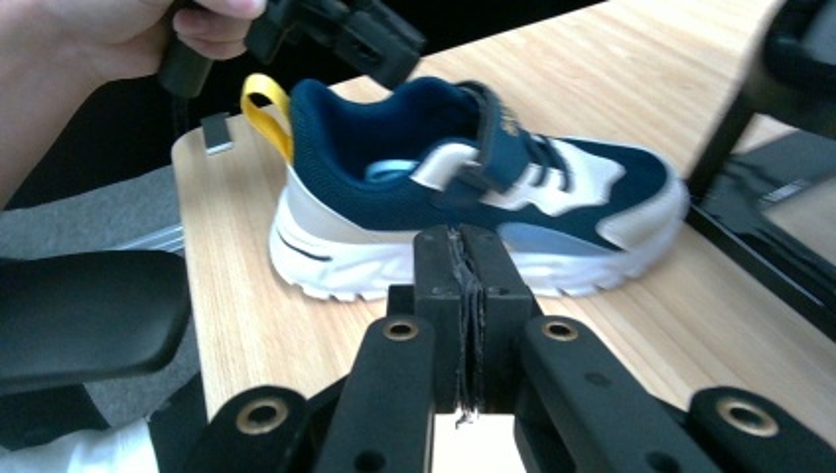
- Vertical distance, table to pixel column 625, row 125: 0.000 metres
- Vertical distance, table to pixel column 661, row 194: 0.045 metres
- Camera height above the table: 0.202 metres
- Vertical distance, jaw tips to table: 0.112 metres
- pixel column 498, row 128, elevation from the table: 0.092 metres
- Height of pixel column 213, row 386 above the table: 0.000 metres
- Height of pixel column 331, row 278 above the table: 0.019 metres
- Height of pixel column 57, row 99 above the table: 0.089 metres
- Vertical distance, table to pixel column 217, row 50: 0.100 metres
